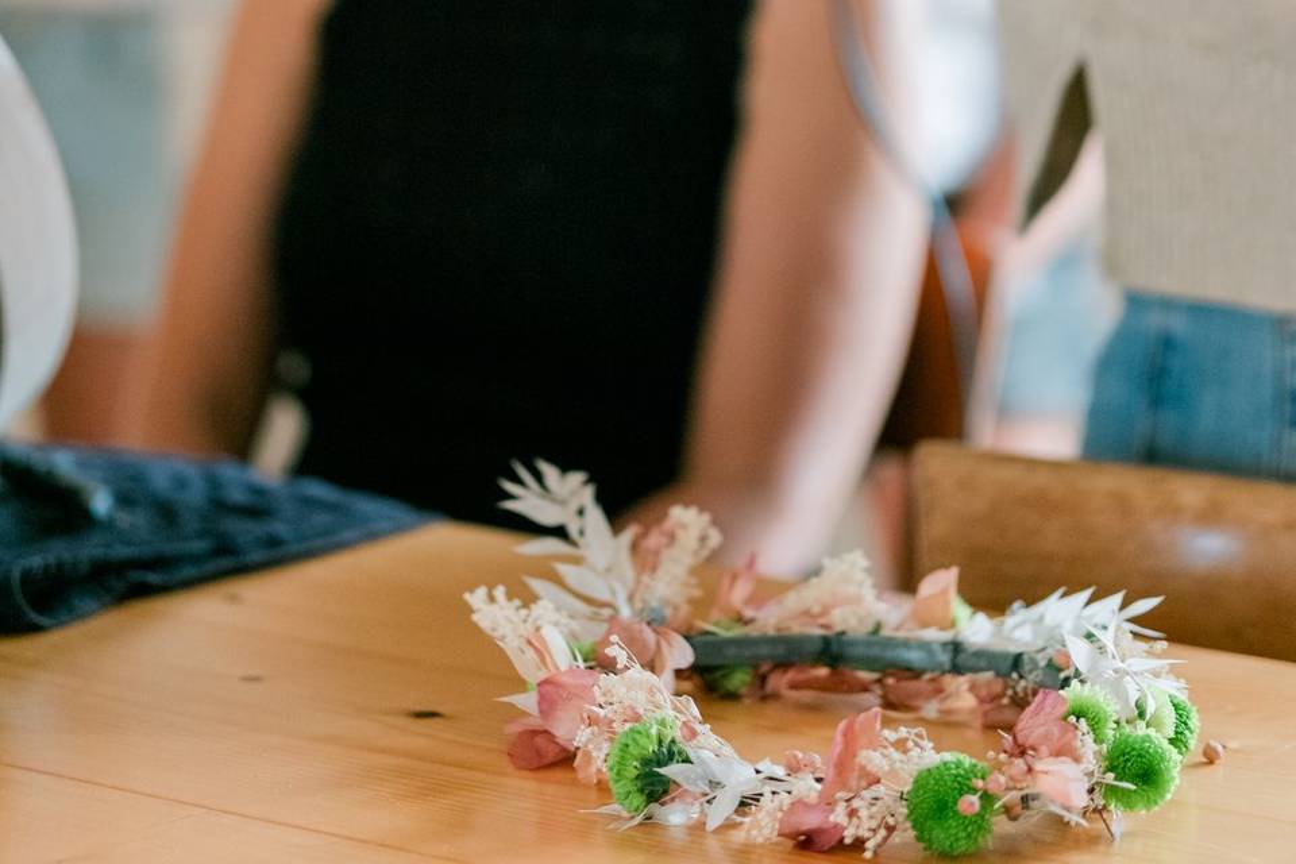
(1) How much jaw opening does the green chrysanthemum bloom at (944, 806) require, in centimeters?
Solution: 2.7
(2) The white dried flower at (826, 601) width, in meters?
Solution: 0.025
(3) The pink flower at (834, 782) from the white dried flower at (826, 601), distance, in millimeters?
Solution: 150
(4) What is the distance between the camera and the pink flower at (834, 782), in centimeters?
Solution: 66.3
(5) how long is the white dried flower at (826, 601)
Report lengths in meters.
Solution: 0.046
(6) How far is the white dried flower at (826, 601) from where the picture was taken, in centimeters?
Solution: 80.7
